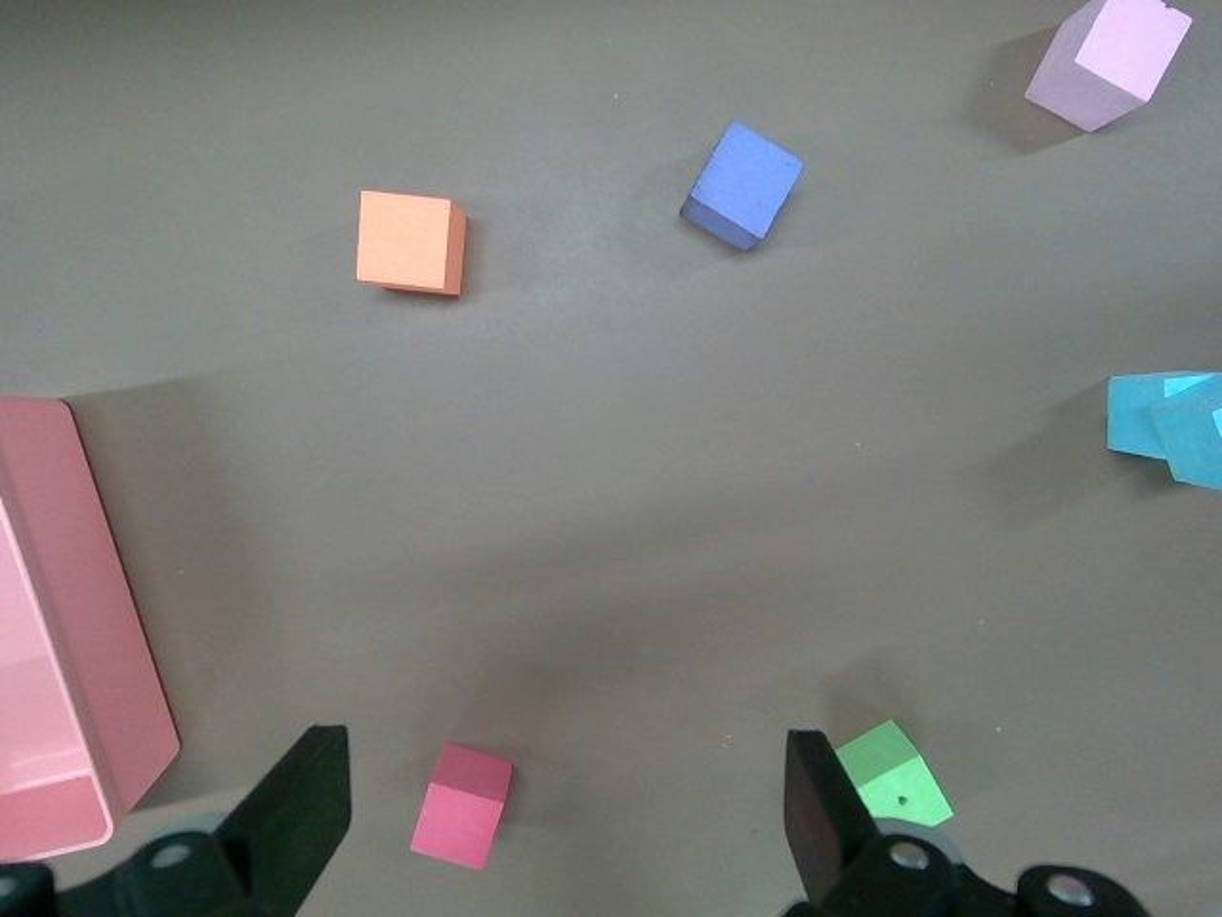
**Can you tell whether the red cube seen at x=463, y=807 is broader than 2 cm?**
yes

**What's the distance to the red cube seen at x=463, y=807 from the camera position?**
55.4 cm

